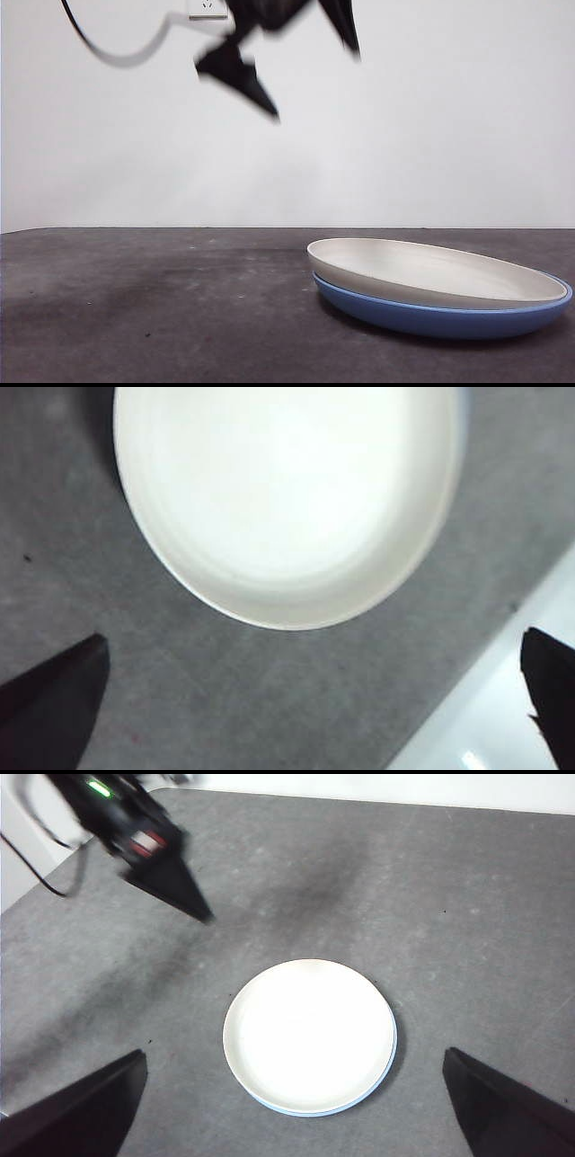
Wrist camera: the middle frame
Is the white plate @ (x=288, y=422) leftward or rightward of the gripper?
Answer:
left
Along the tool's pointing axis, how far past the tip is the white plate @ (x=288, y=422)? Report lengths in inches.
Answer:
about 8.0 inches
